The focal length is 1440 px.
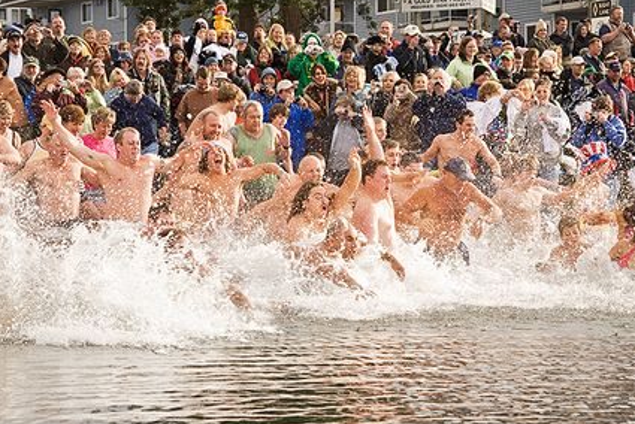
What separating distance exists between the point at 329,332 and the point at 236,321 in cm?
70

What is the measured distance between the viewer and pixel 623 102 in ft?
60.5

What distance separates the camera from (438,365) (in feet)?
26.0

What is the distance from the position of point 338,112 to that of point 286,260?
3.84 meters

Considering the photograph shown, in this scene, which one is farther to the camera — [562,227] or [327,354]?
[562,227]

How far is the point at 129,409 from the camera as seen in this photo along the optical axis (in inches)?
249

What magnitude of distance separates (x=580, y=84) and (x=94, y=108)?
6.45m

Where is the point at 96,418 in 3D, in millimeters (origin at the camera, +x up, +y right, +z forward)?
(-878, -938, 6096)

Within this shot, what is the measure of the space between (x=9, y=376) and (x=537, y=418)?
2.74m

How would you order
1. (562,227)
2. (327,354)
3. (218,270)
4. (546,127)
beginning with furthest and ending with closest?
(546,127) → (562,227) → (218,270) → (327,354)

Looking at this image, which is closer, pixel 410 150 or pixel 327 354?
pixel 327 354

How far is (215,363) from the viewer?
7905mm

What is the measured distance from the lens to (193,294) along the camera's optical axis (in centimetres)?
1019

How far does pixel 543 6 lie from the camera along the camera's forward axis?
151 feet

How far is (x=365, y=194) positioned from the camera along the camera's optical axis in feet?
41.9

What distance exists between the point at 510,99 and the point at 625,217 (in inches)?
127

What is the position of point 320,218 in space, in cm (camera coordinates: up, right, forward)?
(-6, 2, 1195)

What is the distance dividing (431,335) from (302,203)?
2.78 m

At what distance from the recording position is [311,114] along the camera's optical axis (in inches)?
628

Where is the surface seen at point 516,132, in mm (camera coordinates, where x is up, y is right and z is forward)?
(879, 2186, 15894)

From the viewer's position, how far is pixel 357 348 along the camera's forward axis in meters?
8.70

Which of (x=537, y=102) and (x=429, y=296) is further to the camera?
(x=537, y=102)

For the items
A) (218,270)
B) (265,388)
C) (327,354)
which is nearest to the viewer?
(265,388)
